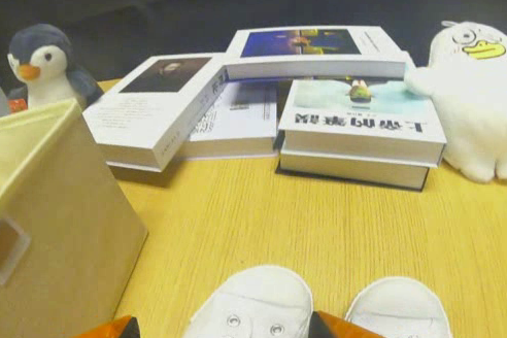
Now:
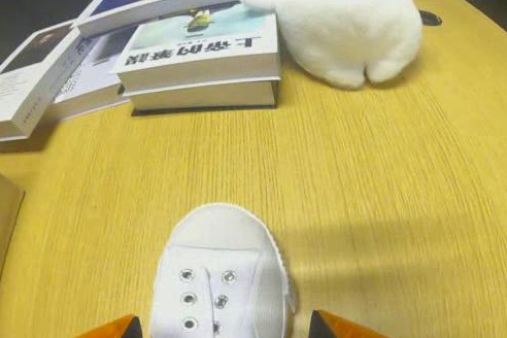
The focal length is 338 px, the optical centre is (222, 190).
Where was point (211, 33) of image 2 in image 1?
[377, 109]
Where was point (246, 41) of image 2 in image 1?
[416, 126]
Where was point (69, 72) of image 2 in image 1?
[204, 110]
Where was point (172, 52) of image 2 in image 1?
[344, 120]
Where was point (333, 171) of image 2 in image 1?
[472, 258]
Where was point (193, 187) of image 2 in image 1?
[351, 258]
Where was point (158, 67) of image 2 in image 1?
[332, 133]
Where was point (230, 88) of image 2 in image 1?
[391, 167]
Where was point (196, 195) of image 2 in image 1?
[354, 266]
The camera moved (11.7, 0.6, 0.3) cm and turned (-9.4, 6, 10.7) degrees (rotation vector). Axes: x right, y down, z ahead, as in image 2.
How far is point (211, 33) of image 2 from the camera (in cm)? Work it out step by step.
Same point in image 1: (377, 109)
Lens distortion: too large to triangulate
Depth ≈ 31.3 cm
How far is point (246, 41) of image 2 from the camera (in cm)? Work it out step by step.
Same point in image 1: (416, 126)
Lens distortion: too large to triangulate
Depth ≈ 28.8 cm
